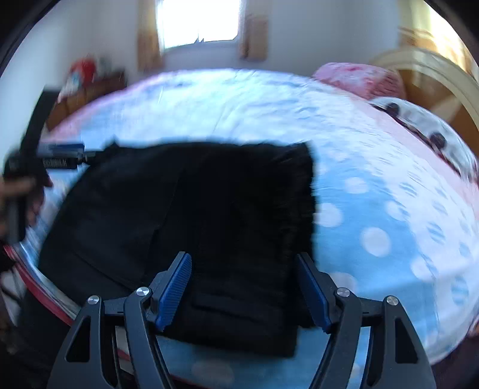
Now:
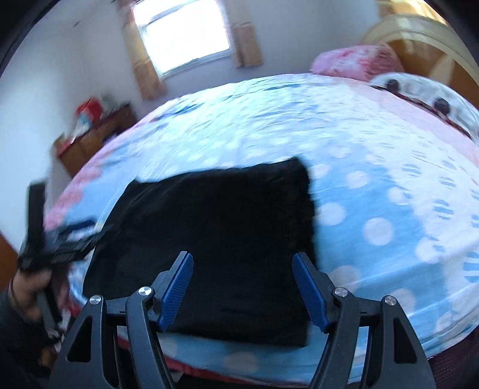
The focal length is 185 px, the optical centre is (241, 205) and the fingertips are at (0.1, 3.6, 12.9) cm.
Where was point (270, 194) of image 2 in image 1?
[272, 179]
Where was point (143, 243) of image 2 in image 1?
[109, 214]
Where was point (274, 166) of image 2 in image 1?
[280, 147]
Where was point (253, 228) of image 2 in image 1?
[245, 215]
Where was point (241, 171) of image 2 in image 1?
[242, 147]
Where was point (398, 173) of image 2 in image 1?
[395, 189]
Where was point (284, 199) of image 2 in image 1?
[291, 184]
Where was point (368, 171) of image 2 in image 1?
[367, 180]
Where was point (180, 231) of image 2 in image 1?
[157, 205]
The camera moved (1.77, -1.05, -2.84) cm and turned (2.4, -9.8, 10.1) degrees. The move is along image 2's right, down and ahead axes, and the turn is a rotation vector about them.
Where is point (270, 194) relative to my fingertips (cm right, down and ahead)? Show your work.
In image 1: (272, 179)
Lens distortion: small
With the camera's turn undone = (272, 179) rotated by (-2.4, 9.8, -10.1) degrees = (301, 178)
Parallax in x = 301 - 270 = 31 px
Pixels from centre = 301 - 241 = 60 px
Depth = (focal length · move right - pixels from centre · move ahead) / parallax = (185 · 1.77 - 60 · (-2.84)) / 31 = (327.45 - (-170.4)) / 31 = 497.85 / 31 = 16.1 cm
Right of the camera = (x - centre x) · depth / focal length = (270 - 241) · 16.1 / 185 = 2.5 cm
Down from the camera = (y - centre y) · depth / focal length = (194 - 205) · 16.1 / 185 = -1.0 cm
From the fingertips = (right, down, depth) - fingertips = (2.5, -1.0, 16.1) - (0.1, 3.6, 12.9) = (2.4, -4.6, 3.2) cm
Would the fingertips close on that exact spot? no
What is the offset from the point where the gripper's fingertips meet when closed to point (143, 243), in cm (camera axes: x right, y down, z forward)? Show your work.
In image 1: (109, 214)
Lens distortion: too large to triangulate
Estimated depth ≈ 20.7 cm
Right of the camera ≈ -12.3 cm
Down from the camera ≈ 4.7 cm
From the fingertips = (right, down, depth) - fingertips = (-12.3, 4.7, 20.7) - (0.1, 3.6, 12.9) = (-12.4, 1.1, 7.8) cm
Would the fingertips close on that exact spot? no
